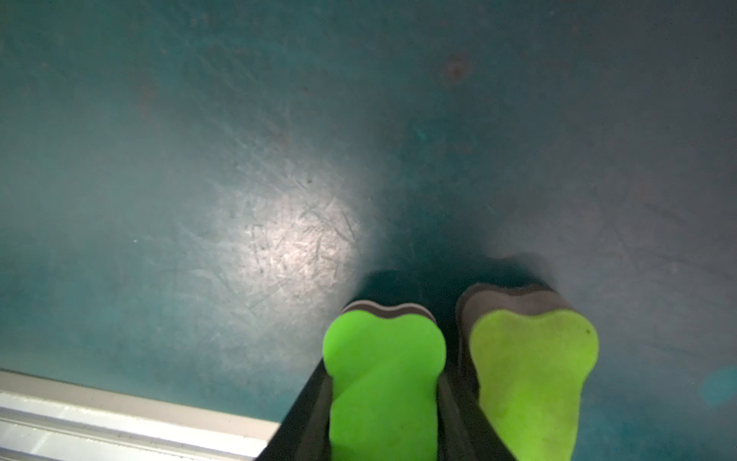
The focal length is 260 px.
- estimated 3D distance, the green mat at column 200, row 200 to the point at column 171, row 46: 4.8 cm.
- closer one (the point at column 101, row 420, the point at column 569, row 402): The point at column 569, row 402.
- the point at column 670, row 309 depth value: 9.0 cm.
